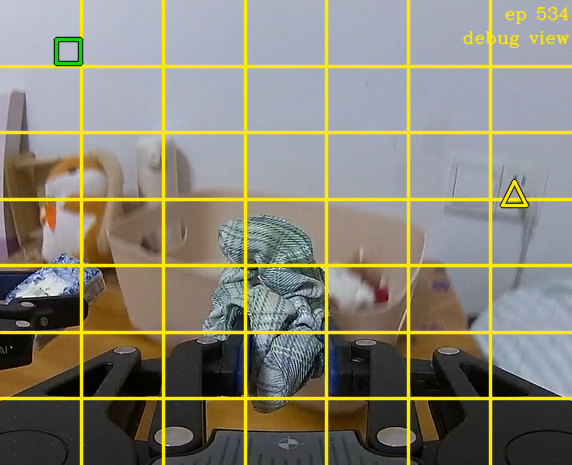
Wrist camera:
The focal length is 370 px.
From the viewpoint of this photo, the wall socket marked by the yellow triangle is 0.513 m away.
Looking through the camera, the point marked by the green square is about 0.551 m away.
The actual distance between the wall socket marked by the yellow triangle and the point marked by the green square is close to 0.805 m.
